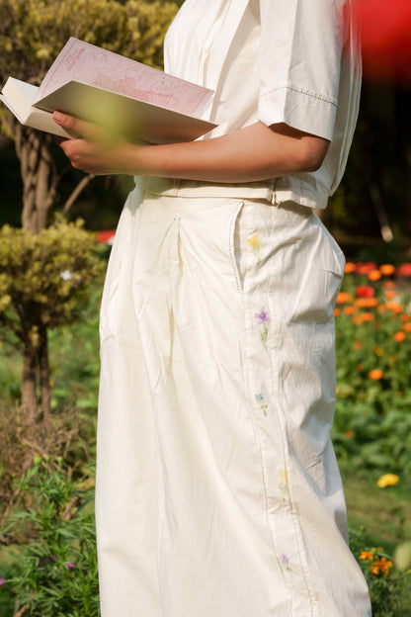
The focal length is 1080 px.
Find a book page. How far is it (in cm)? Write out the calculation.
Position in the image: (122, 77)
Edges: (54, 61), (208, 99)
Span in the image = √((208 - 54)² + (99 - 61)²) = 159 px
Real span ≈ 20.0 cm
Depth = focal length × real span / span in the image = 1080 × 20.0 / 159 = 135.8 cm
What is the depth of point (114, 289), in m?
1.559
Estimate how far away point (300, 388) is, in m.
1.424
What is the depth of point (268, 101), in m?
1.356
